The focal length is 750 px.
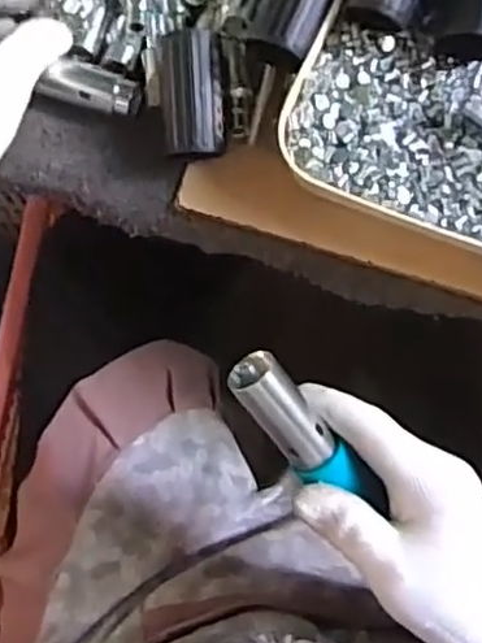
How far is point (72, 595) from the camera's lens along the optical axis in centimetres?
48.5

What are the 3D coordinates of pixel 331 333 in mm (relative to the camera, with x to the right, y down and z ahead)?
(128, 17, 1049)

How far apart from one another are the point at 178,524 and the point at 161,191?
0.772 ft

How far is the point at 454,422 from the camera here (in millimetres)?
983

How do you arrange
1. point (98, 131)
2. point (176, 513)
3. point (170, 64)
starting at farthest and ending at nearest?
point (176, 513)
point (98, 131)
point (170, 64)

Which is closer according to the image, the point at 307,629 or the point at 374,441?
the point at 374,441

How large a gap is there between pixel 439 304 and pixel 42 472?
11.68 inches

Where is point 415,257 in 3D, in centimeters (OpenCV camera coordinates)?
(9.5, -3.5, 41.1)

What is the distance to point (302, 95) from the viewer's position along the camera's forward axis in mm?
376

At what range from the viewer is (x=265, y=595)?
43.7 centimetres

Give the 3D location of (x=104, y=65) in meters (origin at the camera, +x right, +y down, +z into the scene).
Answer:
(-0.075, -0.141, 0.415)

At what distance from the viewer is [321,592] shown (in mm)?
439

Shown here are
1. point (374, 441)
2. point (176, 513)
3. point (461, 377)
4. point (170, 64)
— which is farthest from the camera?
point (461, 377)

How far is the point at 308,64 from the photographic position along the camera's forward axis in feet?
1.223

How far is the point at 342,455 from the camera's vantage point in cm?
35.7

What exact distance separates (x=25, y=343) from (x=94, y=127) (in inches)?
9.90

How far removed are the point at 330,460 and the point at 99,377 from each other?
240mm

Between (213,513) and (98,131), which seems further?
(213,513)

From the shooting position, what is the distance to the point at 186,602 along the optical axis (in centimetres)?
45.0

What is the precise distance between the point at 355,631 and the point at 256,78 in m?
0.307

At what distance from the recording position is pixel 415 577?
328mm

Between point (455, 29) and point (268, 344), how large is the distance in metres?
0.717

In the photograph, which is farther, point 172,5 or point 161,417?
point 161,417
